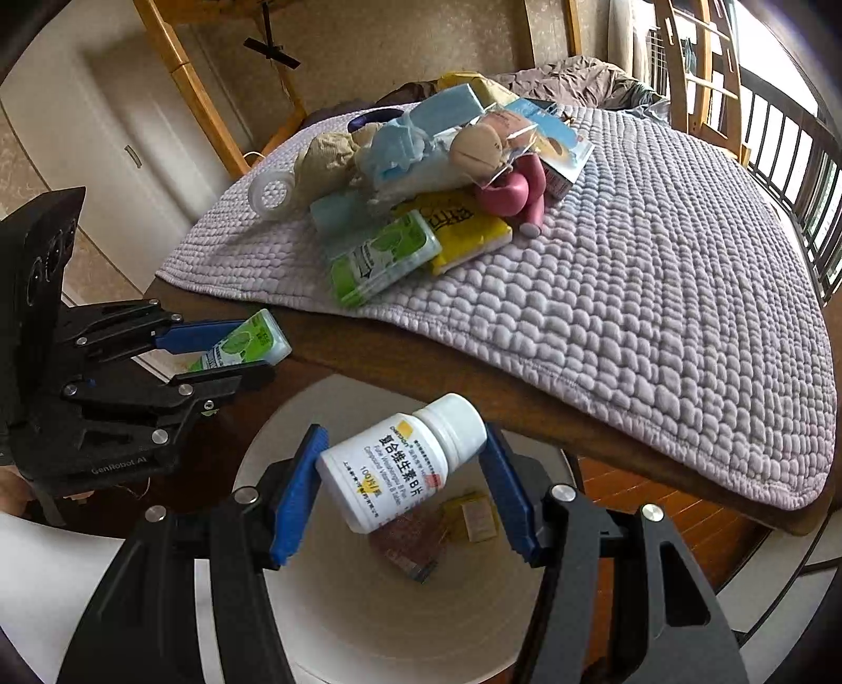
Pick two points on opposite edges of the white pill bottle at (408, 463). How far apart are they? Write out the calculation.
True span ≈ 2.8 cm
Endpoints: (384, 420), (428, 497)
Span in pixels = √((428 − 384)² + (497 − 420)²) = 89 px
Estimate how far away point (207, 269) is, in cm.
30.3
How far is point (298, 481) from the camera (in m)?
0.086
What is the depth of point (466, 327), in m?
0.183
